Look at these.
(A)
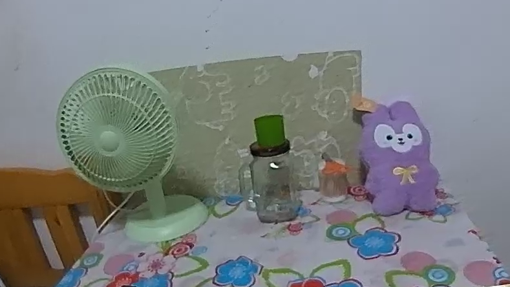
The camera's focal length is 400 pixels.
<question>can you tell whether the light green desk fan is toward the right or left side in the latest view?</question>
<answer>Left.</answer>
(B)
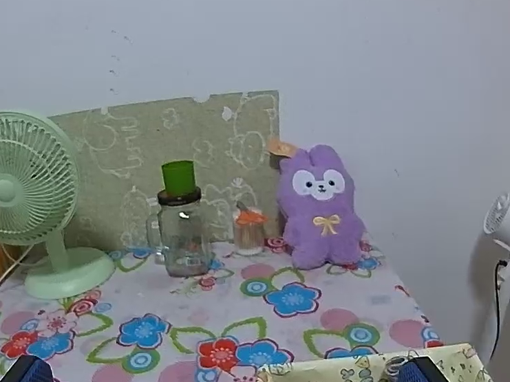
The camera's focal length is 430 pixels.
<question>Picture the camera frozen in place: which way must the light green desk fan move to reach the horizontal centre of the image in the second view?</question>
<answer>Right.</answer>
